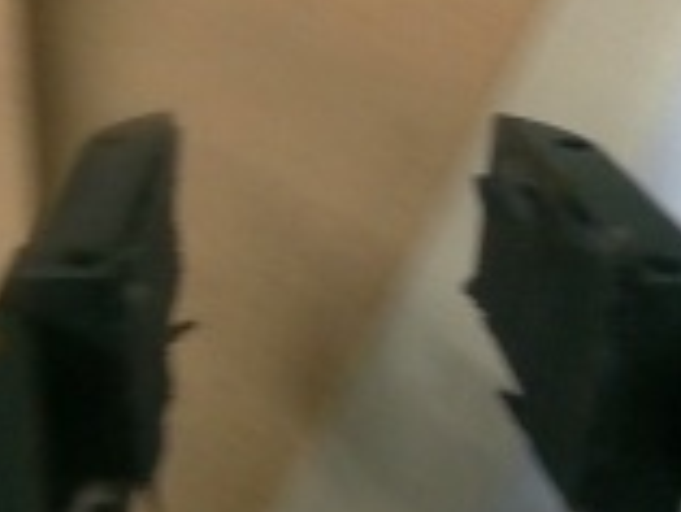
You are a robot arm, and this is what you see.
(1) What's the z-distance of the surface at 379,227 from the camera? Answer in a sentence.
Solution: The surface at 379,227 is at a depth of 15.9 centimetres.
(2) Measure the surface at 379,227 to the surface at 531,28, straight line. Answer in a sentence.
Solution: The vector from the surface at 379,227 to the surface at 531,28 has a length of 4.9 centimetres.
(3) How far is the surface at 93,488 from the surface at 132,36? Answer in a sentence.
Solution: The distance separating the surface at 93,488 and the surface at 132,36 is roughly 11.4 centimetres.
